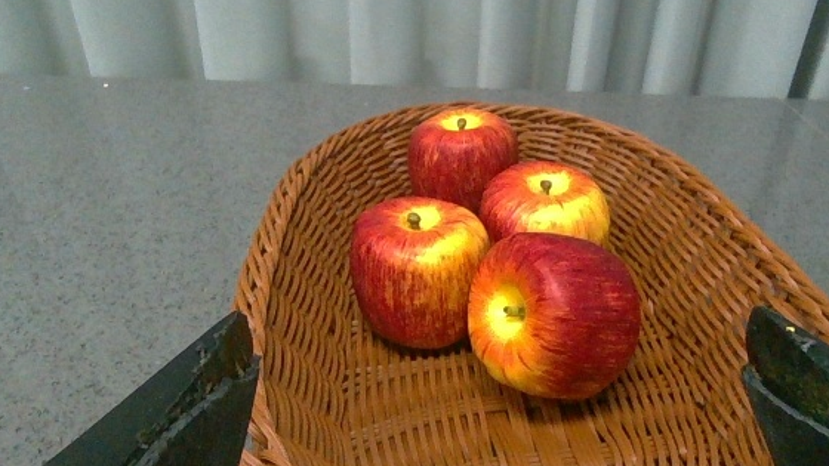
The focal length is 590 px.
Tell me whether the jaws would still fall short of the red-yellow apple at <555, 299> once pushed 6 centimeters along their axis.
Yes
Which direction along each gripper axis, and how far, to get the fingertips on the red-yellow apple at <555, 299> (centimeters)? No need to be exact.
Right: 4 centimeters; down: 8 centimeters; forward: 9 centimeters
